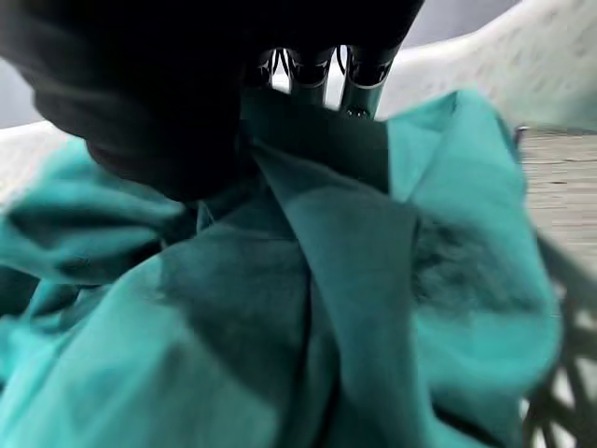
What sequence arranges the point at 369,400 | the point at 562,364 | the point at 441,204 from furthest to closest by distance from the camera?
the point at 562,364 > the point at 441,204 > the point at 369,400

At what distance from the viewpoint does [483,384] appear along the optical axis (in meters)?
0.058

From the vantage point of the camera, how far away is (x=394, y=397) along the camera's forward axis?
0.052 metres

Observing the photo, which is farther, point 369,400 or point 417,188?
point 417,188

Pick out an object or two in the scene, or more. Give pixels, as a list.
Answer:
- teal laundry [326,309]

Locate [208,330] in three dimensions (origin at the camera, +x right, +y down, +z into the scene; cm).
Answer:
(-1.5, 1.8, 5.9)

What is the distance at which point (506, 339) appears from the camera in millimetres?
62

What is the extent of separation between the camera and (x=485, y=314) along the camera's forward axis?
2.57 inches

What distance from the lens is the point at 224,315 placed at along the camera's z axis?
0.061 metres

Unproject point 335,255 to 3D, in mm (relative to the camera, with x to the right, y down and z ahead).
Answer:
(11, 3, 62)

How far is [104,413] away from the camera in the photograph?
4.9 centimetres

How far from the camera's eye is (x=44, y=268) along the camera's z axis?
0.278ft

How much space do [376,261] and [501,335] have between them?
31 millimetres

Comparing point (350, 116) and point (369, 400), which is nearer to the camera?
point (369, 400)

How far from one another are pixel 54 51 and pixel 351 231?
5.7 cm

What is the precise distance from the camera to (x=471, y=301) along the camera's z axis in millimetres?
67
